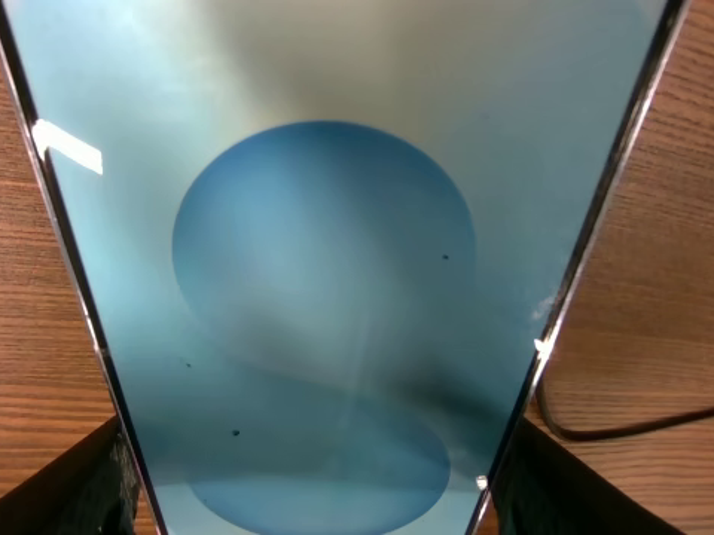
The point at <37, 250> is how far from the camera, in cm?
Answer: 13
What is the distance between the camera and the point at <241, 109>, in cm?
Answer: 5
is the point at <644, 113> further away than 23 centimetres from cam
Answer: No
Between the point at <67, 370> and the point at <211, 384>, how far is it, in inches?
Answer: 5
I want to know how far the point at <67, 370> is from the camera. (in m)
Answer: 0.16
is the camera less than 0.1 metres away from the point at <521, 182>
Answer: Yes
